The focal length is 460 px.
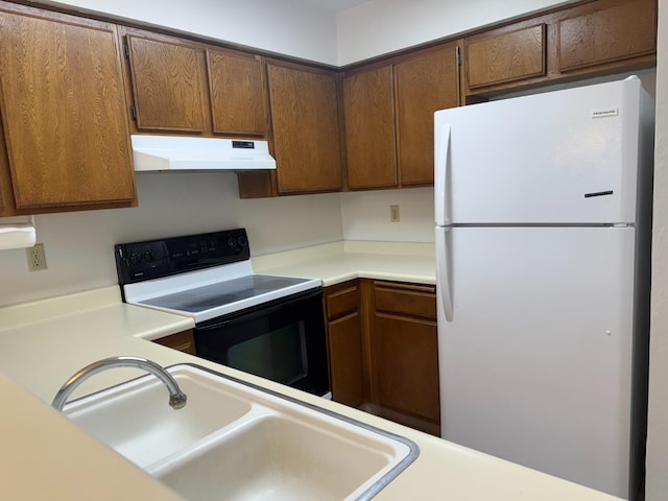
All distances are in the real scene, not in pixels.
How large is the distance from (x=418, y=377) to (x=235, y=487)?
5.27ft

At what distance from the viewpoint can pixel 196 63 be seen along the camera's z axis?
2.13 m

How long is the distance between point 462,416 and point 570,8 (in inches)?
73.4

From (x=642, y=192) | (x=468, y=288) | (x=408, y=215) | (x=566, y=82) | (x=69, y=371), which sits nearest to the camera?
(x=69, y=371)

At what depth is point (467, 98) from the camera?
2.41 metres

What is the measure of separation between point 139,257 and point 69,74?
840mm

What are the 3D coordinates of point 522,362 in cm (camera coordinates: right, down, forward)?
(74, 44, 181)

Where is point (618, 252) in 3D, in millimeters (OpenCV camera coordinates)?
(958, 5, 1544)

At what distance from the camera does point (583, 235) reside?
1606mm

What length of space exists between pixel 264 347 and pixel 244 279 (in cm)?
57

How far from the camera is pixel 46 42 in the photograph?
166 cm

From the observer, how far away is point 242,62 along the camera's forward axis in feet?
7.61

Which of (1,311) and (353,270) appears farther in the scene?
(353,270)

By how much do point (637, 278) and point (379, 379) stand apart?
1.42 meters

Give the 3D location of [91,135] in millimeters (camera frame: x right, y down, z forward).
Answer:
(-947, -450, 1789)

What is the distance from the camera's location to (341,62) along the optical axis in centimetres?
282

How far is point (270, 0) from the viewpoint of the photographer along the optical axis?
244 cm

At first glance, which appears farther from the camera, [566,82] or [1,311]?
[566,82]

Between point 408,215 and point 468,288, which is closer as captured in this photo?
point 468,288

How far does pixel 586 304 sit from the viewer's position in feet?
5.36

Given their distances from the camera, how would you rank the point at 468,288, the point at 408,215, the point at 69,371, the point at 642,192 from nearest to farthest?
the point at 69,371 → the point at 642,192 → the point at 468,288 → the point at 408,215

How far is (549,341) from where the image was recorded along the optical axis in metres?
1.73

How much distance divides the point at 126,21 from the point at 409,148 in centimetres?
151
